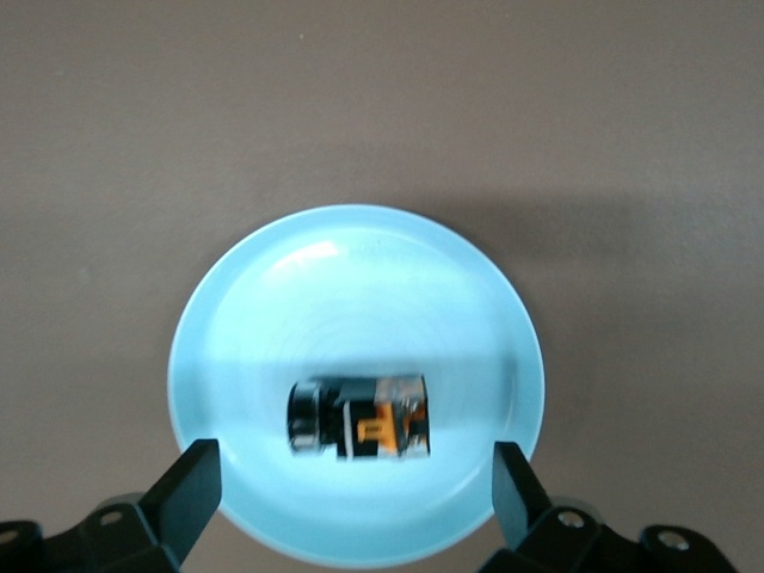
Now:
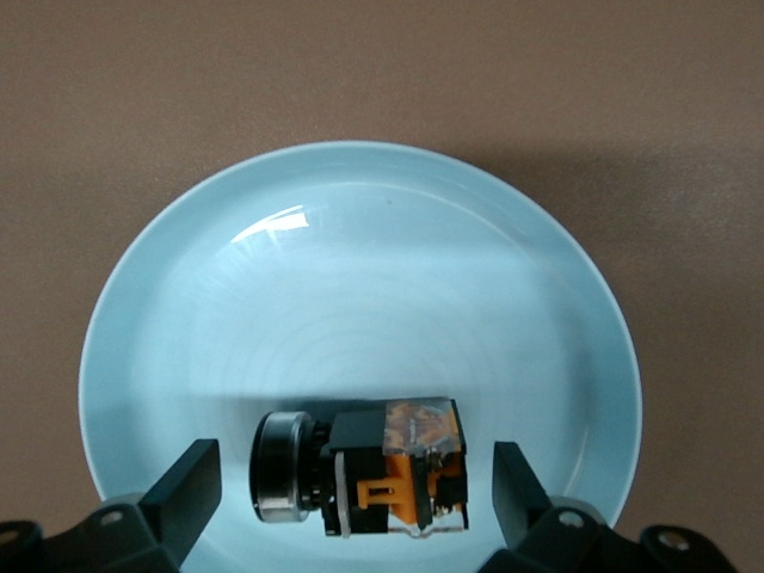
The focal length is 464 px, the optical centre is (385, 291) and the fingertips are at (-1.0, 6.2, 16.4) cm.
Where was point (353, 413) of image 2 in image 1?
[355, 381]
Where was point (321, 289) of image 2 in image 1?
[333, 299]
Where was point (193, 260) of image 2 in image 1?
[246, 280]
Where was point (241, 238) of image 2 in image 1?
[279, 265]
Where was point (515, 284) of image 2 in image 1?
[461, 296]
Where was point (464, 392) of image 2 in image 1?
[429, 367]
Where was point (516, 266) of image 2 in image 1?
[462, 285]
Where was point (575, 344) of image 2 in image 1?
[502, 335]
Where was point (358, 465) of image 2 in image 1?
[358, 413]
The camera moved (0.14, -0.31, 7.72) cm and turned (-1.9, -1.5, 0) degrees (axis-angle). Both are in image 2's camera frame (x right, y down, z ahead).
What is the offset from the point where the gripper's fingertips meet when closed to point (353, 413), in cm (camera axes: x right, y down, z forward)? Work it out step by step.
Same point in image 1: (355, 381)
Lens distortion: small
Corrected for the turn = (355, 381) rotated by (1.9, 1.5, 0) degrees = (367, 365)
Disparity in y = 365 - 413 = -48 px
Pixels from centre = 365 - 291 = 74 px
Depth = (focal length * move down - pixels from centre * move ahead) / disparity = (464 * (-0.31) - 74 * 7.72) / (-48) = (-143.84 - 571.28) / (-48) = -715.12 / (-48) = 14.9 cm
Right of the camera = (x - centre x) * depth / focal length = (353 - 385) * 14.9 / 464 = -1.0 cm
Down from the camera = (y - centre y) * depth / focal length = (413 - 291) * 14.9 / 464 = 3.9 cm
Offset = (right, down, depth) - fingertips = (-1.0, 3.9, 14.9) - (-1.0, 6.2, 16.4) = (0.0, -2.3, -1.5) cm
Between the fingers? no
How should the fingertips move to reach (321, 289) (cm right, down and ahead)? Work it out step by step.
Same point in image 1: (333, 299)
Lens distortion: small
Corrected for the turn = (333, 299) rotated by (1.9, 1.5, 0) degrees = (345, 284)
Disparity in x = 345 - 321 = 24 px
Pixels from centre = 345 - 385 = -40 px
Depth = (focal length * move right - pixels from centre * move ahead) / disparity = (464 * 0.14 - (-40) * 7.72) / 24 = (64.96 - (-308.8)) / 24 = 373.76 / 24 = 15.6 cm
Right of the camera = (x - centre x) * depth / focal length = (321 - 385) * 15.6 / 464 = -2.2 cm
Down from the camera = (y - centre y) * depth / focal length = (289 - 291) * 15.6 / 464 = -0.1 cm
Offset = (right, down, depth) - fingertips = (-2.2, -0.1, 15.6) - (-1.0, 6.2, 16.4) = (-1.2, -6.3, -0.8) cm
Between the fingers? no
